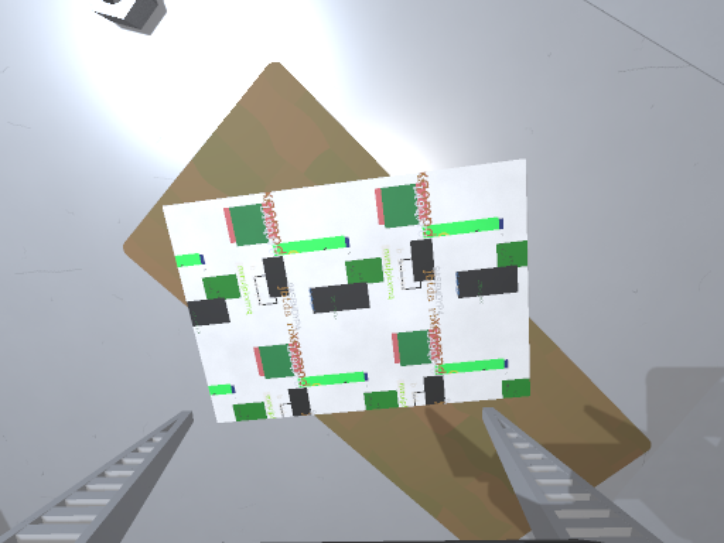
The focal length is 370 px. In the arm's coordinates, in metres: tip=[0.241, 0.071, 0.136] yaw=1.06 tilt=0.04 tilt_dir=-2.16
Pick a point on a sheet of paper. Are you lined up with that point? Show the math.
Sheet of paper: pixel (359, 293)
Spot straight below the gripper: (360, 278)
Error right in the image ≈ -0.001 m
Error up in the image ≈ -0.013 m
Image right, in the arm's axes = (cos(yaw), sin(yaw)) = (cos(1.06), sin(1.06)) = (0.489, 0.872)
Image up, in the arm's axes = (-sin(yaw), cos(yaw)) = (-0.872, 0.489)
Move = error right × image right + error up × image up = -0.001 × (0.489, 0.872) + (-0.013) × (-0.872, 0.489) = (0.011, -0.007) m
Goal = tip + move = (0.241, 0.071) + (0.011, -0.007) = (0.252, 0.064) m
Distance to move = √(0.011² + (-0.007)²) = 0.013 m
Lined up (within 0.02 m)? 0.013 < 0.02, so yes
